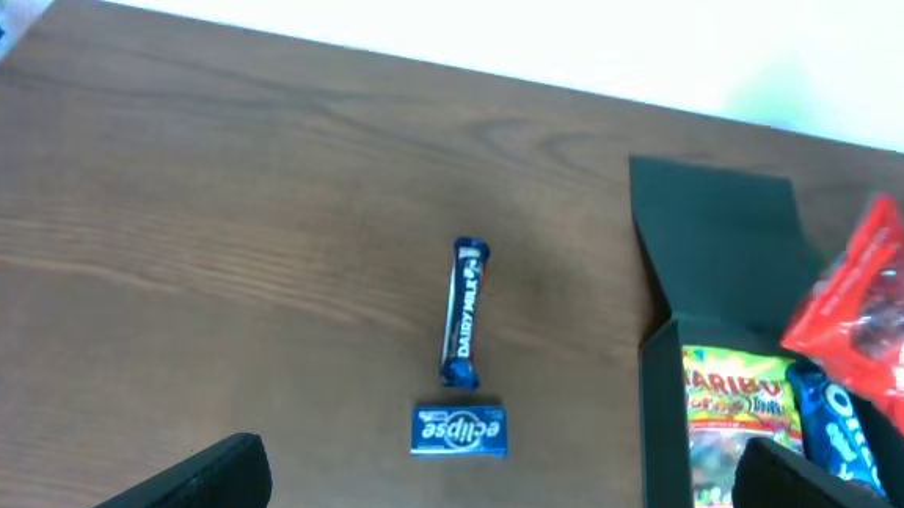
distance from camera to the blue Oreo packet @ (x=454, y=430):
40.9 cm
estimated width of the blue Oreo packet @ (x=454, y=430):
3.8 cm
